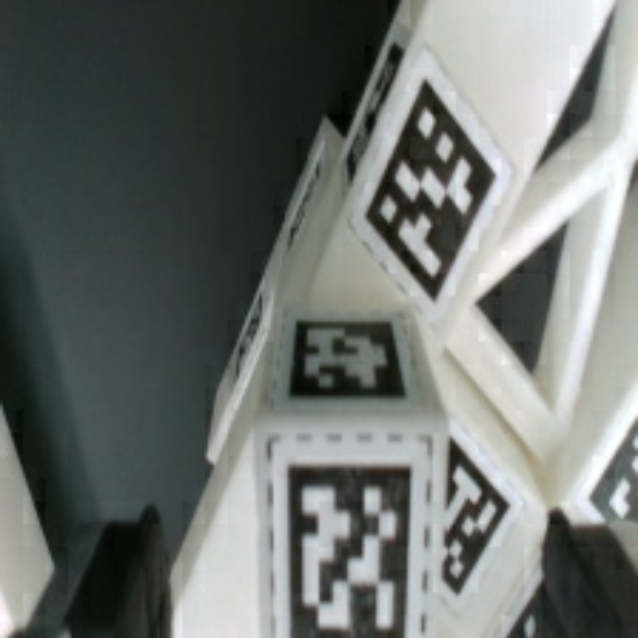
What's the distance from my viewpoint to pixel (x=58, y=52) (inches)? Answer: roughly 7.2 inches
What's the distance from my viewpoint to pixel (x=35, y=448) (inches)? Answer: roughly 8.8 inches
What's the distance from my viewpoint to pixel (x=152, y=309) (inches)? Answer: roughly 8.2 inches
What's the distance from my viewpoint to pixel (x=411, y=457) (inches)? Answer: roughly 2.9 inches
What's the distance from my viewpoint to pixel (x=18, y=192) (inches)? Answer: roughly 7.7 inches
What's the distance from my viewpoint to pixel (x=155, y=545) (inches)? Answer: roughly 3.2 inches
